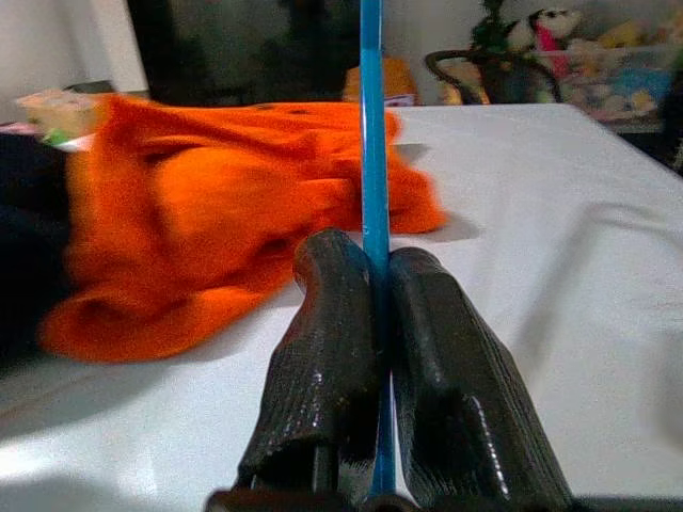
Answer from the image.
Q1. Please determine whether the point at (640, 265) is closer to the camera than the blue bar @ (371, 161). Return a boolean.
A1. False

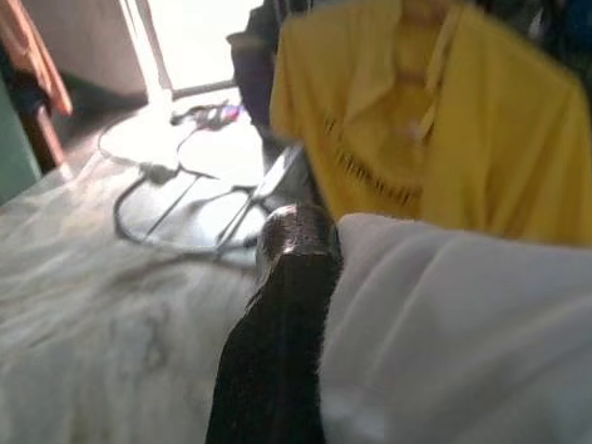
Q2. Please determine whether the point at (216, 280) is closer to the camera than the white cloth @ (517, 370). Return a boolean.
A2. False

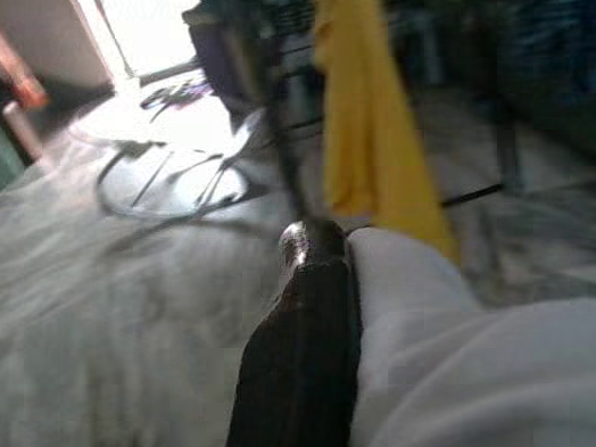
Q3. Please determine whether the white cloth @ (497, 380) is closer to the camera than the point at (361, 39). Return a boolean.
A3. True

